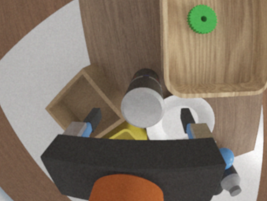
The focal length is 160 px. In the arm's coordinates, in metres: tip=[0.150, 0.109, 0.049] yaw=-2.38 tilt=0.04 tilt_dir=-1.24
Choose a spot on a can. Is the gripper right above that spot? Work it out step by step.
Can: at (143, 100)
Going straight down, the gripper lands at: (140, 109)
Offset right in the image ≈ 0.004 m
Offset up in the image ≈ 0.011 m
Image right, in the arm's axes = (cos(yaw), sin(yaw)) = (cos(-2.38), sin(-2.38)) = (-0.724, -0.690)
Image up, in the arm's axes = (-sin(yaw), cos(yaw)) = (0.690, -0.724)
Move = offset right × image right + offset up × image up = 0.004 × (-0.724, -0.690) + 0.011 × (0.690, -0.724) = (0.005, -0.011) m
Target = tip + move = (0.150, 0.109) + (0.005, -0.011) = (0.155, 0.098) m
Length of the move = √(0.005² + (-0.011)²) = 0.012 m
Lined up (within 0.02 m)? 0.012 < 0.02, so yes
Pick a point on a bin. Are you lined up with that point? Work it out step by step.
Bin: at (87, 100)
Going straight down, the gripper lands at: (140, 109)
Offset right in the image ≈ -0.123 m
Offset up in the image ≈ -0.042 m (as if seen from straight overhead; perspective puts the point's pixel above the landing spot)
Image right, in the arm's axes = (cos(yaw), sin(yaw)) = (cos(-2.38), sin(-2.38)) = (-0.724, -0.690)
Image up, in the arm's axes = (-sin(yaw), cos(yaw)) = (0.690, -0.724)
Move = offset right × image right + offset up × image up = -0.123 × (-0.724, -0.690) + (-0.042) × (0.690, -0.724) = (0.060, 0.115) m
Target = tip + move = (0.150, 0.109) + (0.060, 0.115) = (0.210, 0.224) m
Length of the move = √(0.060² + 0.115²) = 0.130 m
Lined up (within 0.02 m)? 0.130 ≥ 0.02, so no
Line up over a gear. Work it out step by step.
Gear: at (206, 17)
Going straight down, the gripper lands at: (140, 109)
Offset right in the image ≈ 0.112 m
Offset up in the image ≈ 0.122 m
Image right, in the arm's axes = (cos(yaw), sin(yaw)) = (cos(-2.38), sin(-2.38)) = (-0.724, -0.690)
Image up, in the arm's axes = (-sin(yaw), cos(yaw)) = (0.690, -0.724)
Move = offset right × image right + offset up × image up = 0.112 × (-0.724, -0.690) + 0.122 × (0.690, -0.724) = (0.003, -0.166) m
Target = tip + move = (0.150, 0.109) + (0.003, -0.166) = (0.153, -0.057) m
Length of the move = √(0.003² + (-0.166)²) = 0.166 m
Lined up to begin with (within 0.02 m)? 0.166 ≥ 0.02, so no
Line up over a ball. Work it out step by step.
Ball: at (228, 156)
Going straight down, the gripper lands at: (140, 109)
Offset right in the image ≈ 0.192 m
Offset up in the image ≈ -0.172 m
Image right, in the arm's axes = (cos(yaw), sin(yaw)) = (cos(-2.38), sin(-2.38)) = (-0.724, -0.690)
Image up, in the arm's axes = (-sin(yaw), cos(yaw)) = (0.690, -0.724)
Move = offset right × image right + offset up × image up = 0.192 × (-0.724, -0.690) + (-0.172) × (0.690, -0.724) = (-0.258, -0.008) m
Target = tip + move = (0.150, 0.109) + (-0.258, -0.008) = (-0.108, 0.101) m
Length of the move = √((-0.258)² + (-0.008)²) = 0.258 m
Lined up to begin with (within 0.02 m)? 0.258 ≥ 0.02, so no
